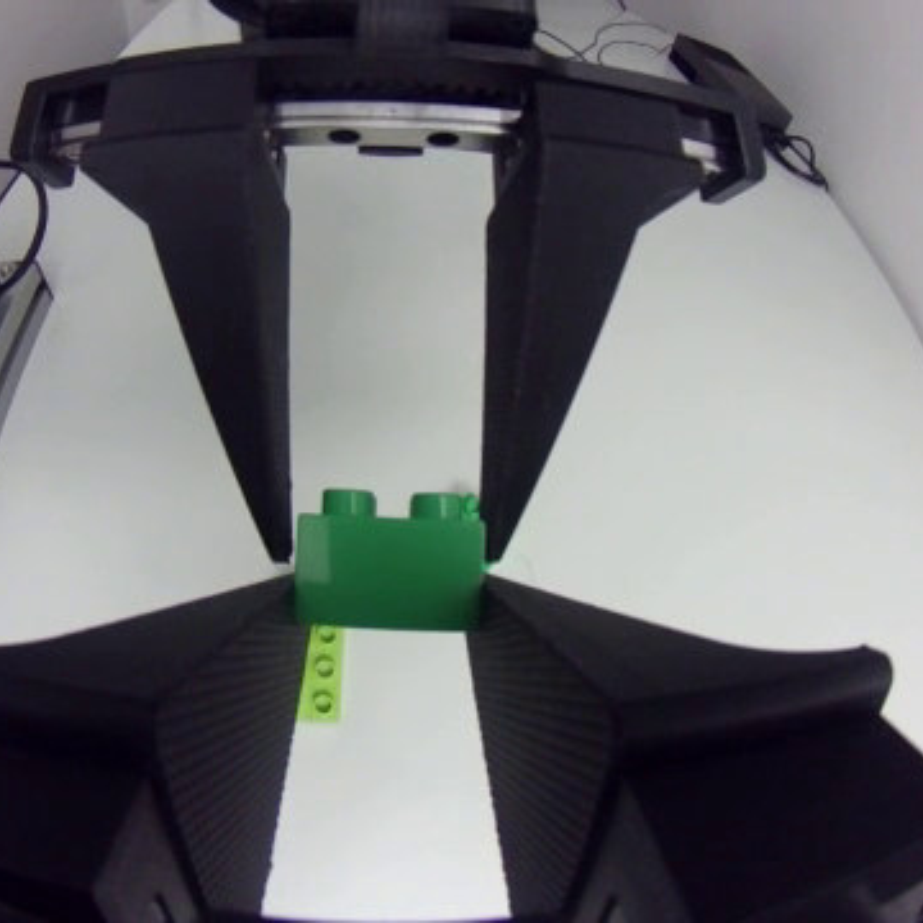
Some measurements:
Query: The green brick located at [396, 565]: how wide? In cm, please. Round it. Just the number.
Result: 2
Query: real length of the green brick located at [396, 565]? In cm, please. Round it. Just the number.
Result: 3
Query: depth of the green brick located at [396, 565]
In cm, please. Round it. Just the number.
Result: 10
